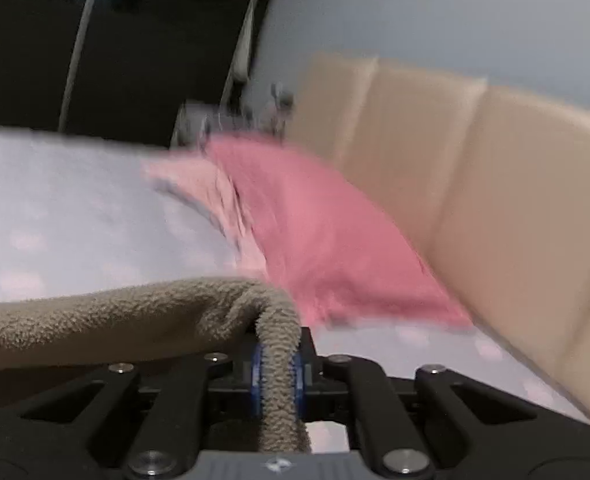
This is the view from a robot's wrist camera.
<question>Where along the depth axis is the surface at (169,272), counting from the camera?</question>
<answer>72.9 cm</answer>
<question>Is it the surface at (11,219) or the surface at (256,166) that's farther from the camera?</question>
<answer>the surface at (256,166)</answer>
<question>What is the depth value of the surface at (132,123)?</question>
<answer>225.6 cm</answer>
